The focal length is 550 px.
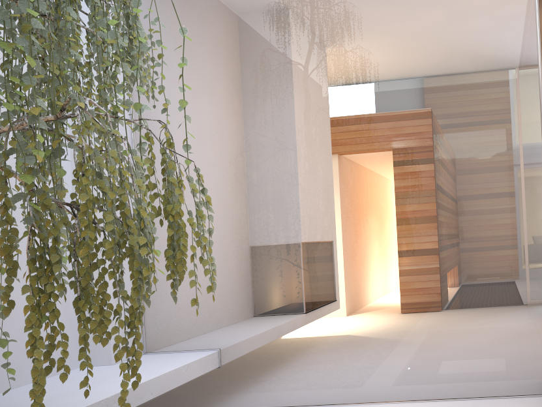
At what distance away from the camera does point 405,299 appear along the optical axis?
324 cm

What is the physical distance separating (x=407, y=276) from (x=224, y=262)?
117 centimetres

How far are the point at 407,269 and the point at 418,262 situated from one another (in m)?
0.08

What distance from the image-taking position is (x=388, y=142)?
334cm

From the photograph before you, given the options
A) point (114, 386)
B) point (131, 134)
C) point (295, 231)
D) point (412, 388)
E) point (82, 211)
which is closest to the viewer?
point (82, 211)

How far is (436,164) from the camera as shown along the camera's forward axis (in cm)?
321

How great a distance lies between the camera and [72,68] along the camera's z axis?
1.56m

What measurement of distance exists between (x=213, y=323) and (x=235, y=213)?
0.70 meters

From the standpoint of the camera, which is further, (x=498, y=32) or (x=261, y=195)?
(x=261, y=195)

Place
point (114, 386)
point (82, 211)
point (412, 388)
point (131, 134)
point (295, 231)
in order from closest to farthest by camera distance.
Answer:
1. point (82, 211)
2. point (114, 386)
3. point (412, 388)
4. point (295, 231)
5. point (131, 134)

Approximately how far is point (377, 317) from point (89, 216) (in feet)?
7.20

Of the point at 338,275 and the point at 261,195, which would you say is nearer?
the point at 338,275

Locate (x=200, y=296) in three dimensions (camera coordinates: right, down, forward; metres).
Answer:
(-0.41, 0.59, 3.75)

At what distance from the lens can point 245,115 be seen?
12.1ft

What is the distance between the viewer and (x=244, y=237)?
366cm

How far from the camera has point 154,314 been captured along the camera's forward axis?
386 cm

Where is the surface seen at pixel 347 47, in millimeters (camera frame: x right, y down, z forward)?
(446, -957, 3472)

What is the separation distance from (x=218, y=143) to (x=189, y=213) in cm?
216

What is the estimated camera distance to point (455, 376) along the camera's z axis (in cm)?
309

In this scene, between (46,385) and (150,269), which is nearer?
(150,269)

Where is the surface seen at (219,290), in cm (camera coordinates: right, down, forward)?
(-30, 55, 371)

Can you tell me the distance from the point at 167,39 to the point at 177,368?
2.05 metres

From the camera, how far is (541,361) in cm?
290
